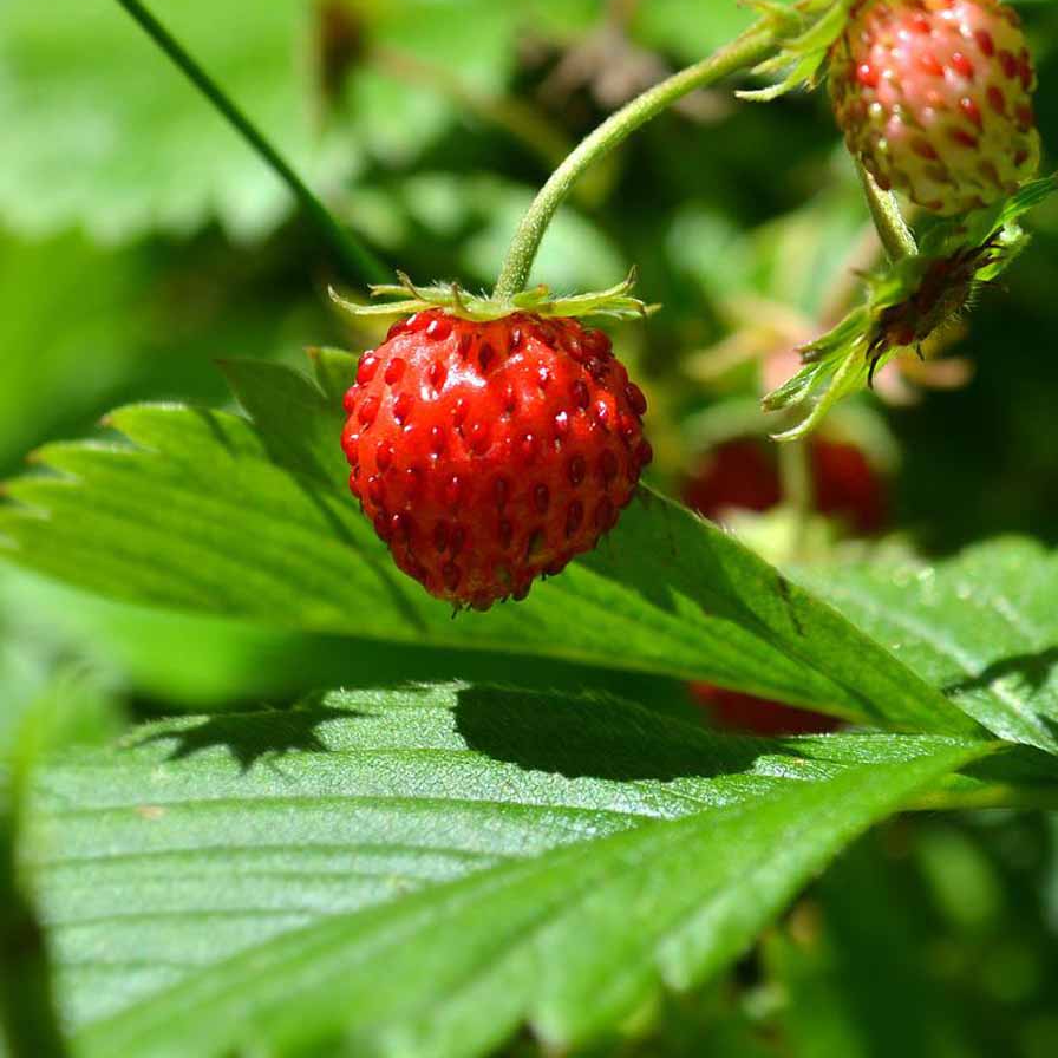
Question: The ripe red strawberry seen at (490, 449) width?
Answer: 1.4 centimetres

Question: longest dimension the green sepal seen at (496, 305)
Options: 1.5 centimetres | 2.9 centimetres
Answer: 1.5 centimetres

Question: What distance separates the ripe red strawberry seen at (490, 449) from the camera?
Options: 13.9 centimetres | 21.1 centimetres
Answer: 13.9 centimetres

Question: Distance of the green stem seen at (219, 100) from the lens?
Options: 27.1 centimetres | 15.8 centimetres
Answer: 15.8 centimetres

